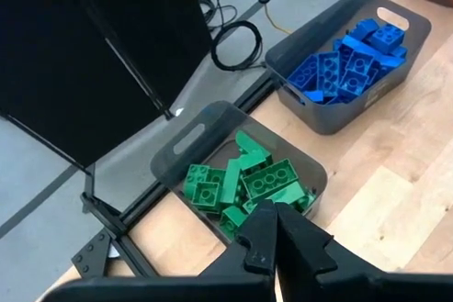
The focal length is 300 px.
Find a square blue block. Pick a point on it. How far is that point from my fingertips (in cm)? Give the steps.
Where the fingertips would meet: at (272, 220), depth ≈ 11.0 cm
Square blue block: at (368, 27), depth ≈ 45.0 cm
Ahead = object depth − fingertip depth = 45.0 − 11.0 = 34.0 cm
Right of the fingertips ≈ 17.7 cm
Down from the fingertips ≈ -23.4 cm
Total distance = √(ahead² + right² + down²) = √(34.0² + 17.7² + (-23.4)²) = 44.9 cm
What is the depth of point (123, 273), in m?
0.409
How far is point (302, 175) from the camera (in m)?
0.376
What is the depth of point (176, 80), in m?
1.647
